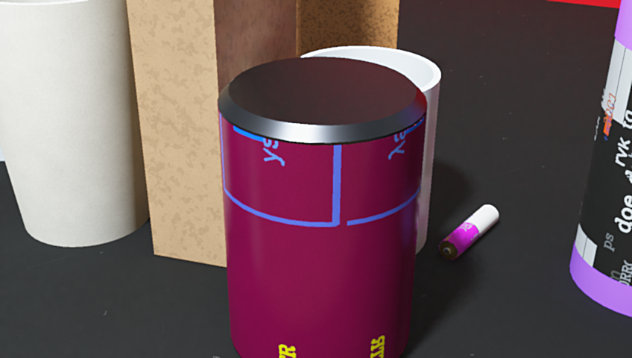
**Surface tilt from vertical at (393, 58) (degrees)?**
0 degrees

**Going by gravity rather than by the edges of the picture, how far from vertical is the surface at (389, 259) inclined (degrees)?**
0 degrees

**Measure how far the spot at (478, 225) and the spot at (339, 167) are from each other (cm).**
15.8 centimetres

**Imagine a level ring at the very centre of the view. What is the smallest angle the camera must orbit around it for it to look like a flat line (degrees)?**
28 degrees

